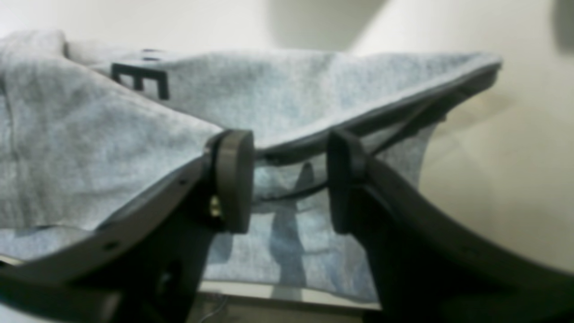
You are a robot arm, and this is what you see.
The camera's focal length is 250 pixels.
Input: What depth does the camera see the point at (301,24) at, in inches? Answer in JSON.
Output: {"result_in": 7.1}
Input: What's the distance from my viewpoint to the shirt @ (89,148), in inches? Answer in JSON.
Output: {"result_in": 6.4}
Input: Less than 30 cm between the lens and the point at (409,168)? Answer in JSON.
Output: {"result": true}
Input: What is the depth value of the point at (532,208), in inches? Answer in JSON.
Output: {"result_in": 6.9}
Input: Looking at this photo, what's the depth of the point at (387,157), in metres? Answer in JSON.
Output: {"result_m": 0.154}
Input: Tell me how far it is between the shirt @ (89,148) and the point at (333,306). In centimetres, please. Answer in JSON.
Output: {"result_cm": 19.7}
